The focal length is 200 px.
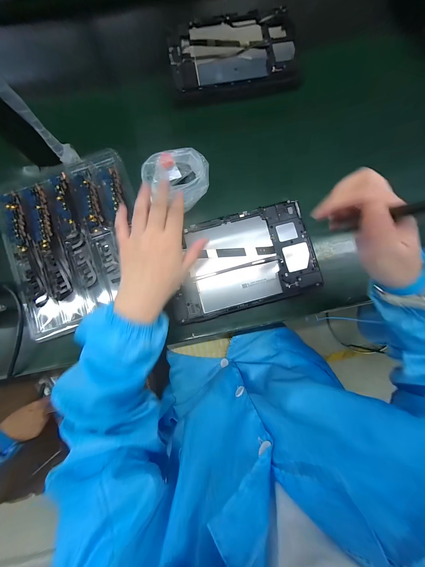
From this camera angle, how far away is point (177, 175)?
0.349 metres

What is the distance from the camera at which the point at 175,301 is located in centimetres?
31.5

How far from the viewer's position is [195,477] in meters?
0.215

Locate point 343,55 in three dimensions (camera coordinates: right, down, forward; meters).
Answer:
(0.298, -0.519, 0.453)

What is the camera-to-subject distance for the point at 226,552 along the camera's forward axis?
0.156 meters

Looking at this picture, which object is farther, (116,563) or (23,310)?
(23,310)

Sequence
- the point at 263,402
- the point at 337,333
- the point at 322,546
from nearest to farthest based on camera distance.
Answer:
the point at 322,546 → the point at 263,402 → the point at 337,333

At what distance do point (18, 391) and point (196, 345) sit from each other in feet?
1.659

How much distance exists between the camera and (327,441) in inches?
8.34

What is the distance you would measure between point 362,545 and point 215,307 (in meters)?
0.251

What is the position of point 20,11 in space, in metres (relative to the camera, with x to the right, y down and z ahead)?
(-0.514, -0.726, 0.532)

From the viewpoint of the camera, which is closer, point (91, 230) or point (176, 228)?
point (176, 228)

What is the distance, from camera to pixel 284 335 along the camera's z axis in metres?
0.495

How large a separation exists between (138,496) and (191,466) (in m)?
0.057

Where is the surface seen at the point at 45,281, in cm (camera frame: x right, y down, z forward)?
(-27.3, -0.4, 32.6)

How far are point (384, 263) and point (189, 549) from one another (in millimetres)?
299

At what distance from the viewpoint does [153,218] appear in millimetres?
233

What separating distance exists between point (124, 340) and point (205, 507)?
187 millimetres

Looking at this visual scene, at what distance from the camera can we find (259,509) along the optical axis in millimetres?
179

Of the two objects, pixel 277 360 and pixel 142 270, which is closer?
pixel 142 270

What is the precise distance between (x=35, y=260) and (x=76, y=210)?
4.25 inches

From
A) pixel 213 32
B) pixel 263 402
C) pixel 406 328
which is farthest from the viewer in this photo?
pixel 213 32

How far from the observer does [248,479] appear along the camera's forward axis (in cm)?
19.8
